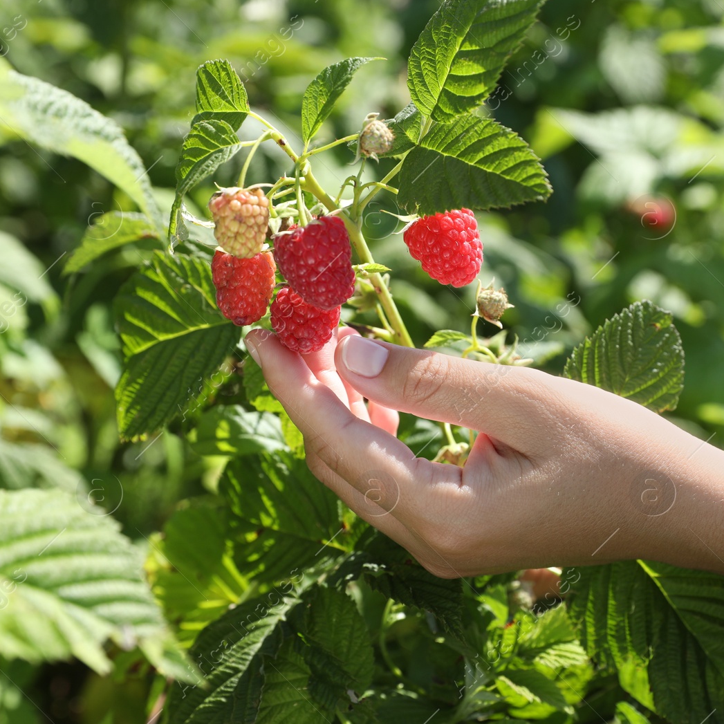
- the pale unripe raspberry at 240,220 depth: 31.0 centimetres.
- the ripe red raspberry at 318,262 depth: 31.1 centimetres.
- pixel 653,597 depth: 39.8 centimetres.
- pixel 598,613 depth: 39.1 centimetres.
